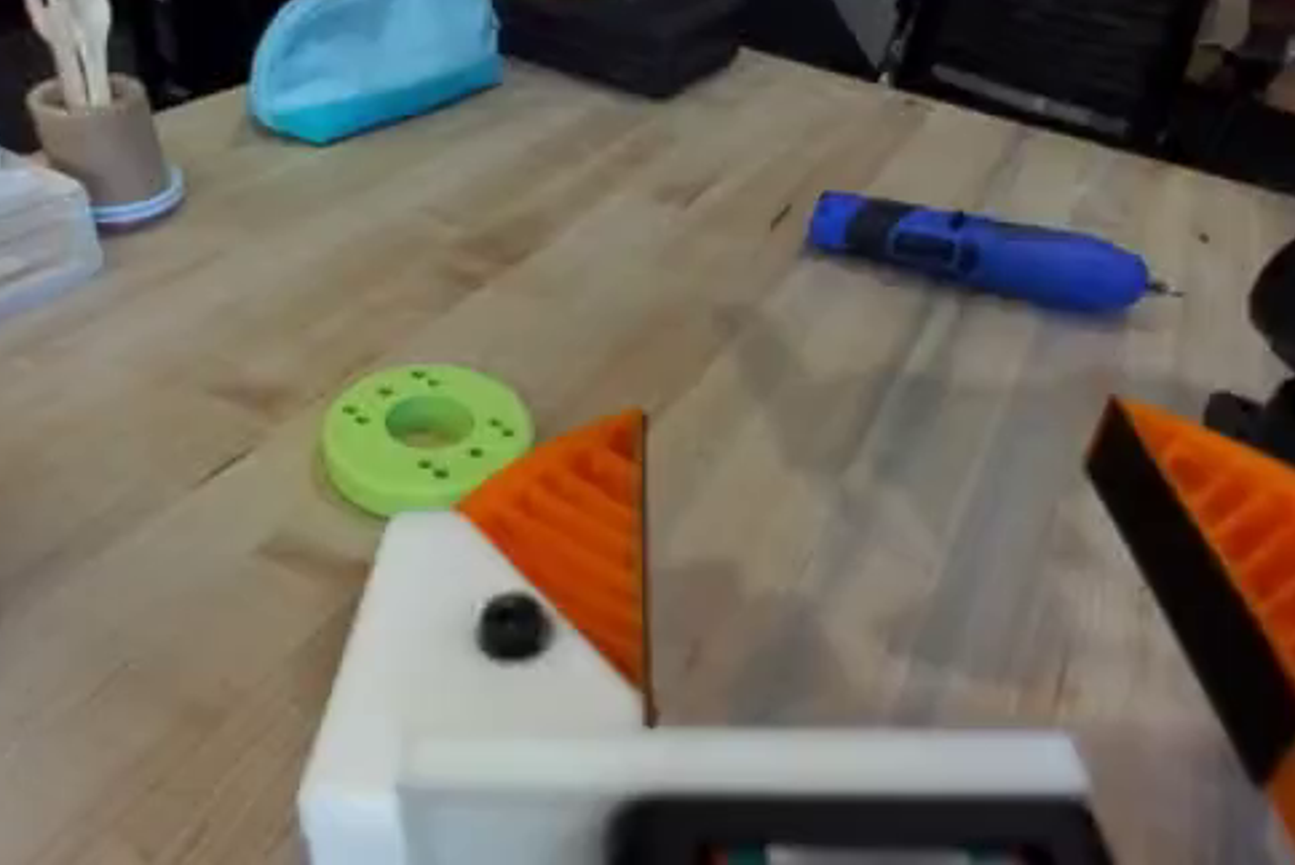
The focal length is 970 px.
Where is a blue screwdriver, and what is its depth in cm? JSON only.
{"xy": [975, 250], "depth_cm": 59.3}
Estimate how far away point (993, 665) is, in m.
0.372
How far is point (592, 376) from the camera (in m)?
0.494
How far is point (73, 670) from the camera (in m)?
0.323
